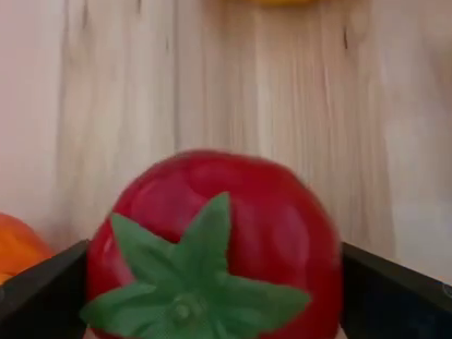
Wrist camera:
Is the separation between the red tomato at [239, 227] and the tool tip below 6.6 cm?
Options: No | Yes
Yes
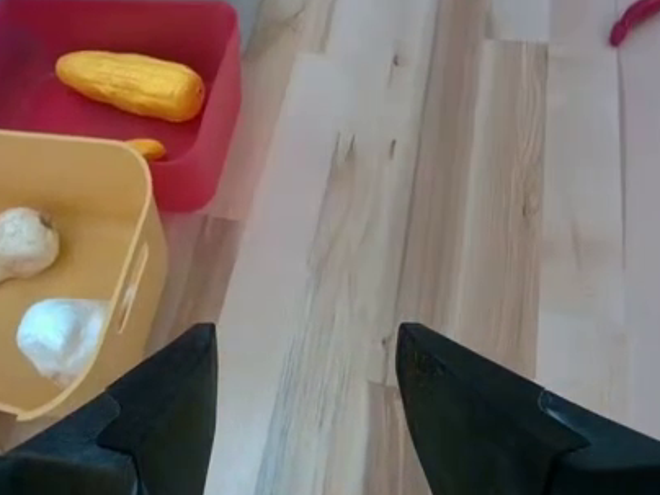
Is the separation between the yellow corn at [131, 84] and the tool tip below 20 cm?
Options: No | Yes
No
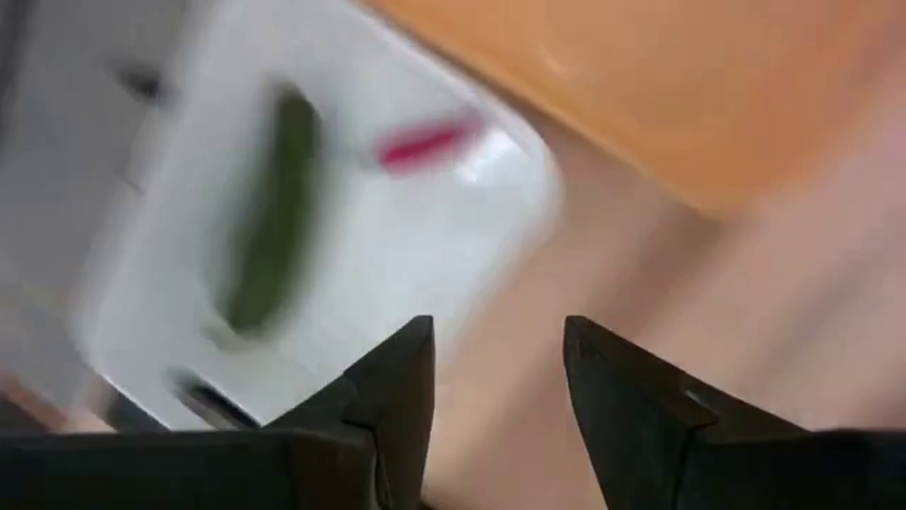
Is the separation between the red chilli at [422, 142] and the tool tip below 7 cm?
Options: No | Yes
No
